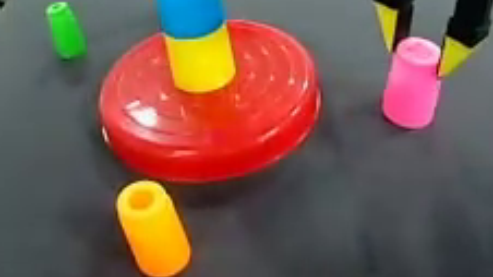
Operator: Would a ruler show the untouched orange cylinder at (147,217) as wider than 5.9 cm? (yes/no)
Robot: no
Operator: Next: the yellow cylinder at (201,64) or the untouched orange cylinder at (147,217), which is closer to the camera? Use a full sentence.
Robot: Out of the yellow cylinder at (201,64) and the untouched orange cylinder at (147,217), closest to the camera is the untouched orange cylinder.
